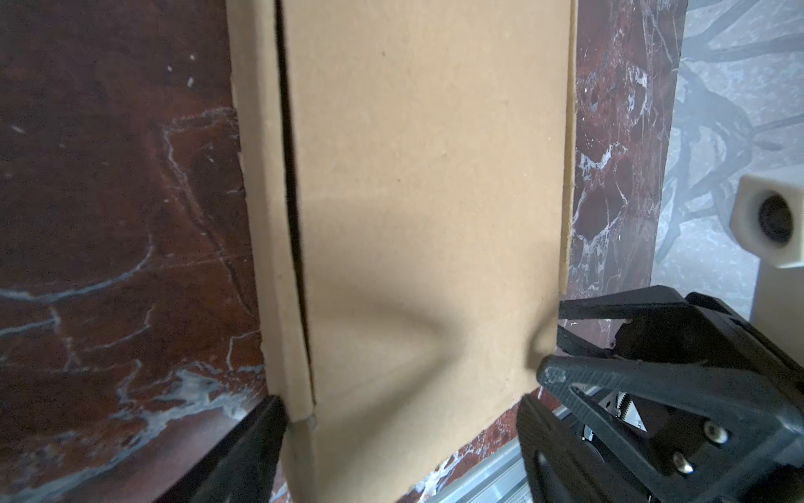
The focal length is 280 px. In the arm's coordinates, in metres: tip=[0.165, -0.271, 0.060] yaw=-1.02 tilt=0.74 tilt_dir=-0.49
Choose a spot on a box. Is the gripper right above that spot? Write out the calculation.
Box: pixel (403, 110)
Going straight down, the gripper lands at: (380, 398)
Offset right in the image ≈ 0.008 m
Offset up in the image ≈ 0.094 m
Image right, in the arm's axes = (cos(yaw), sin(yaw)) = (cos(-1.02), sin(-1.02)) = (0.523, -0.852)
Image up, in the arm's axes = (-sin(yaw), cos(yaw)) = (0.852, 0.523)
Move = offset right · image right + offset up · image up = 0.008 · (0.523, -0.852) + 0.094 · (0.852, 0.523) = (0.084, 0.042) m
New position = tip + move = (0.165, -0.271) + (0.084, 0.042) = (0.249, -0.229) m
Length of the move = √(0.084² + 0.042²) = 0.094 m
Lined up (within 0.02 m)? 0.094 ≥ 0.02, so no
